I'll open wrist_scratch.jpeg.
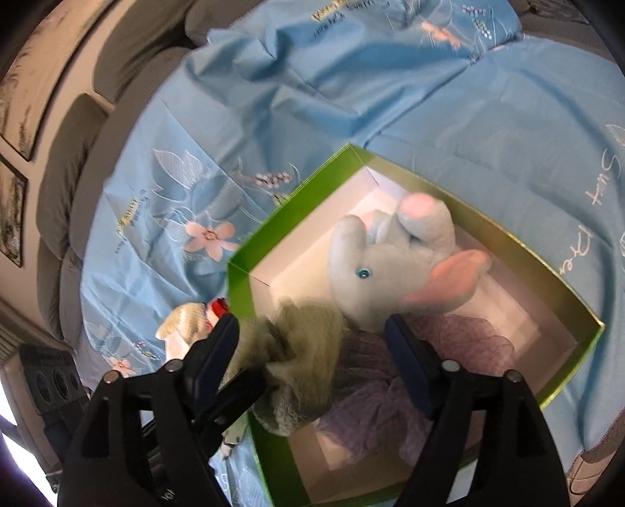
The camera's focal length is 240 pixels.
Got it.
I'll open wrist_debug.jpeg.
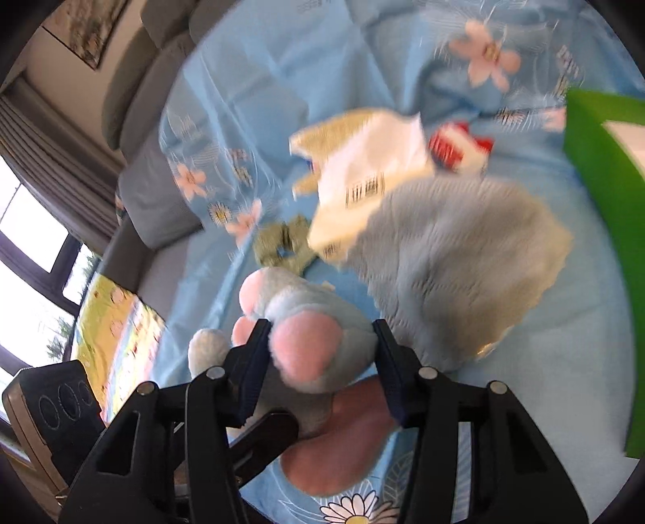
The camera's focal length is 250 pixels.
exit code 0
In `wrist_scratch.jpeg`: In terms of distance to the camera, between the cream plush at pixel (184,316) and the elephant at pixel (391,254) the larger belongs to the cream plush.
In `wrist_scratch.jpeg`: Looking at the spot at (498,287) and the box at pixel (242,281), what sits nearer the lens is the spot at (498,287).
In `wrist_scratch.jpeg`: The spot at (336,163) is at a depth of 25 cm.
